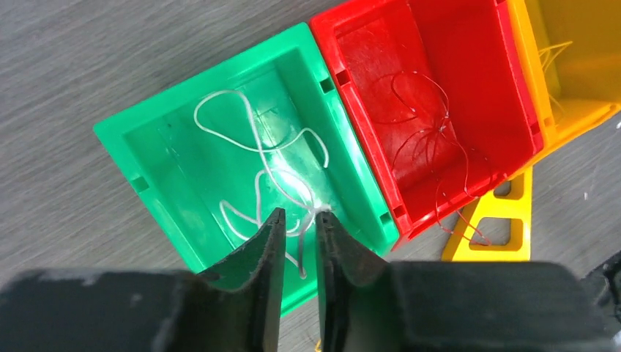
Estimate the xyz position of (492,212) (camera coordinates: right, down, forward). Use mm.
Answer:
(173, 34, 299)

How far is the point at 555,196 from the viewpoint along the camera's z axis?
13.22 inches

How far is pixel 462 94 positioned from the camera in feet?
0.827

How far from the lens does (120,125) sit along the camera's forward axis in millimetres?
154

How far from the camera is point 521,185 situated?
1.005 feet

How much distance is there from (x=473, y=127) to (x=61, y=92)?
1.005 ft

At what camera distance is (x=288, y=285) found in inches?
9.52

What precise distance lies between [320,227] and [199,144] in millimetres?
156

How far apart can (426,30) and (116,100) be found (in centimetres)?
23.9

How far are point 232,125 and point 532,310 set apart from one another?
0.230 metres

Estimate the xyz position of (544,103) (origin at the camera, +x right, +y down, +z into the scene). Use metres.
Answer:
(0.156, -0.049, 0.209)

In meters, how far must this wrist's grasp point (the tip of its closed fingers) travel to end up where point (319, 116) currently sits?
0.073

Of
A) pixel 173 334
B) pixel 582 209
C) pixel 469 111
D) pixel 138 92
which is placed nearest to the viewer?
pixel 173 334

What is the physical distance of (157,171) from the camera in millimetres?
180

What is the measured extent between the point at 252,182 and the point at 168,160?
0.213 feet

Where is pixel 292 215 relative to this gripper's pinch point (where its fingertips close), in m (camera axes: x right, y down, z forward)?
(-0.012, 0.014, 0.116)

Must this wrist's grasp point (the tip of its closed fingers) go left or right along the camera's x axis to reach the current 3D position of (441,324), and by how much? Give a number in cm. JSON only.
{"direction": "right", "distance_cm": 1.6}

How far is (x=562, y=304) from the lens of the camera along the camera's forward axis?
0.032 meters

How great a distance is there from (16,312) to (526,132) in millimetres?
258

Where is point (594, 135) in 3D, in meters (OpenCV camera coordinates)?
(0.301, -0.044, 0.332)

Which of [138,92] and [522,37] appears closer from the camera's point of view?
[522,37]

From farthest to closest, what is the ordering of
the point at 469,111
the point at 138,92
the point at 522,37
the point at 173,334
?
the point at 469,111, the point at 138,92, the point at 522,37, the point at 173,334

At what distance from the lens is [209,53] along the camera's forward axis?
0.229m

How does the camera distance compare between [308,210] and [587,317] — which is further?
[308,210]

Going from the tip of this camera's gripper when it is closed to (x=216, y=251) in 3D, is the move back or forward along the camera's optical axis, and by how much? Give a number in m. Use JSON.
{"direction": "forward", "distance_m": 0.062}

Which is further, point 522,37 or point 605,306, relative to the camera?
point 605,306

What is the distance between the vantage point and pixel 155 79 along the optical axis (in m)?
0.224
